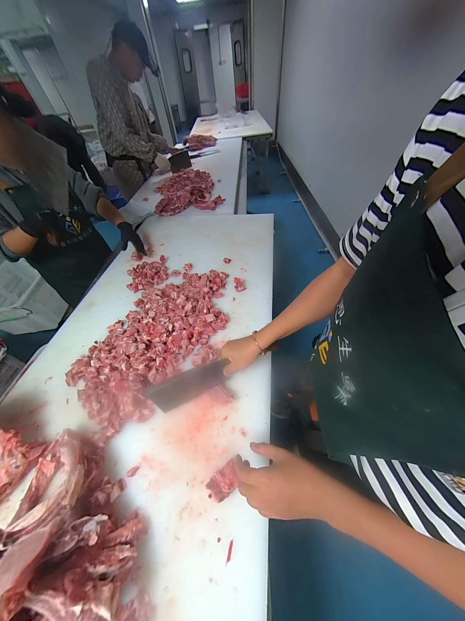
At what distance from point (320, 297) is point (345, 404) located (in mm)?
221

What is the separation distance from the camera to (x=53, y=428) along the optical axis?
515 mm

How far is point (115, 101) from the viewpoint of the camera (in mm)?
1062

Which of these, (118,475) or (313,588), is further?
(313,588)

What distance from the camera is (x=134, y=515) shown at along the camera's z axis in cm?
39.8

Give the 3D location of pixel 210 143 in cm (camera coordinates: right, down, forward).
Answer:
(-19.5, -147.0, 173.1)

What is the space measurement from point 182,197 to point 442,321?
4.238ft

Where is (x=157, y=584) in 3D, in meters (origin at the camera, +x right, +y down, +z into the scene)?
(-0.133, 0.483, 0.345)

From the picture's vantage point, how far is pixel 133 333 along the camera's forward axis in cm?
63.8

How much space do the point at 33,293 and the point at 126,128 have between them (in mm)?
1187

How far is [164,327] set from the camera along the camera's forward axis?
2.043 ft

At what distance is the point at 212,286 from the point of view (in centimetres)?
76.0

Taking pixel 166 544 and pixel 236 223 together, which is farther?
pixel 236 223

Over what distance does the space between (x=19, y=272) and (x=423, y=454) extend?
2.167 m

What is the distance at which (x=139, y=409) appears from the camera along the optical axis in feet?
1.682

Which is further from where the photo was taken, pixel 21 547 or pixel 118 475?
pixel 118 475

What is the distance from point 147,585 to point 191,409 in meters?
0.285

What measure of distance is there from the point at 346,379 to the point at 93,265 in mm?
1161

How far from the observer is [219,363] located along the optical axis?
0.497 m

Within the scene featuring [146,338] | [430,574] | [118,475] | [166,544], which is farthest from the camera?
[146,338]

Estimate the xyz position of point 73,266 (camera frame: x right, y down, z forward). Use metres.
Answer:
(-0.746, -0.206, 0.917)

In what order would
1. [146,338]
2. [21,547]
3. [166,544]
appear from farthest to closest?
[146,338] > [166,544] > [21,547]

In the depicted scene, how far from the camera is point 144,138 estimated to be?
1269 mm
